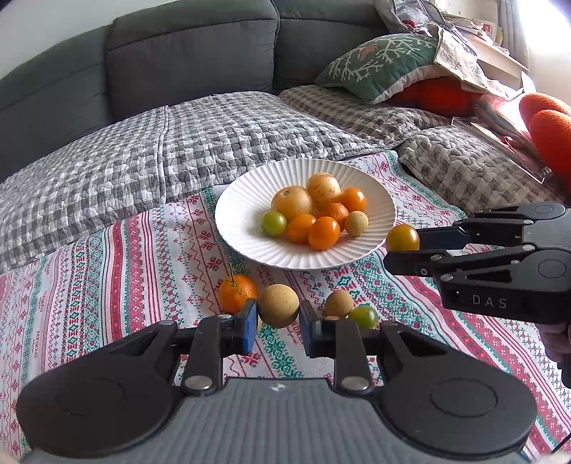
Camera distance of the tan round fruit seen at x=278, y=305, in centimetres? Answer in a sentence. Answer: The range from the camera to the tan round fruit seen at x=278, y=305 is 14.3 centimetres.
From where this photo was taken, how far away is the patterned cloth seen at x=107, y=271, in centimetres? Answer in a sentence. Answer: The depth of the patterned cloth seen at x=107, y=271 is 28.9 centimetres.
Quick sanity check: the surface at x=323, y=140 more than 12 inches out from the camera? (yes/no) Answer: Yes
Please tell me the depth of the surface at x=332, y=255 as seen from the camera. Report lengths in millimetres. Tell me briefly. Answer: The depth of the surface at x=332, y=255 is 260 millimetres.
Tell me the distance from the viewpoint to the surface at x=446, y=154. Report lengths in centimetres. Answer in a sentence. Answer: The surface at x=446, y=154 appears at a camera distance of 36.6 centimetres.
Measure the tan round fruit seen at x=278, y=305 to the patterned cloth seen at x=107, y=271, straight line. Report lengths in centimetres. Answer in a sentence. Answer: Between the tan round fruit seen at x=278, y=305 and the patterned cloth seen at x=107, y=271, the distance is 26.3 centimetres.
